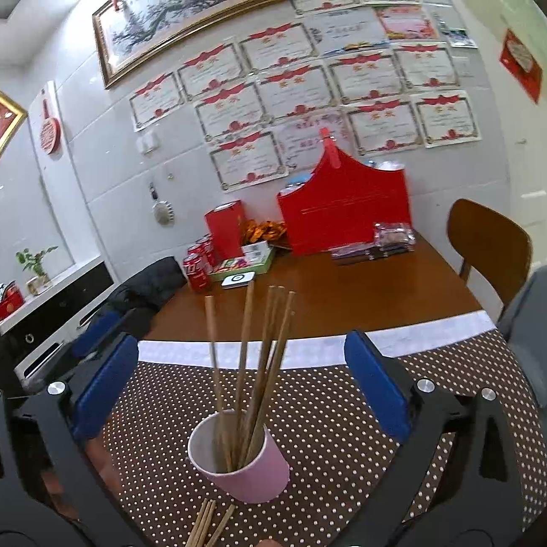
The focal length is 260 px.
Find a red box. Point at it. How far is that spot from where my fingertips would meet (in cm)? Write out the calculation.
Where the fingertips would meet: at (244, 330), depth ≈ 12.9 cm
Red box: at (227, 221), depth ≈ 92.7 cm
Ahead = object depth − fingertip depth = 92.7 − 12.9 = 79.8 cm
Right of the fingertips ≈ -5.4 cm
Down from the fingertips ≈ -17.2 cm
Straight-line distance = √(ahead² + right² + down²) = √(79.8² + (-5.4)² + (-17.2)²) = 81.8 cm
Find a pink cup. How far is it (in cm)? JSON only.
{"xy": [262, 479], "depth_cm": 18.0}
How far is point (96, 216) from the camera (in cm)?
129.7
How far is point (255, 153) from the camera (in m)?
0.93
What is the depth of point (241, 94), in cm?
84.2
